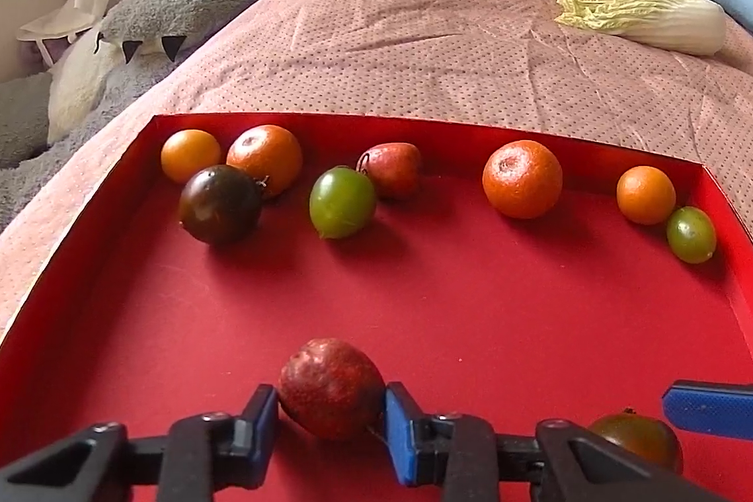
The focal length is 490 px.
Would the wrinkled red fruit at (332, 389) go between two walls 8 cm apart?
[A] No
[B] Yes
B
What's the depth to the red tray?
[A] 20.1 cm
[B] 34.1 cm
A
From where this photo was taken, how far away is the wrinkled red fruit at (332, 389)?
[A] 14.6 cm
[B] 57.4 cm
[C] 36.4 cm
[D] 23.1 cm
A
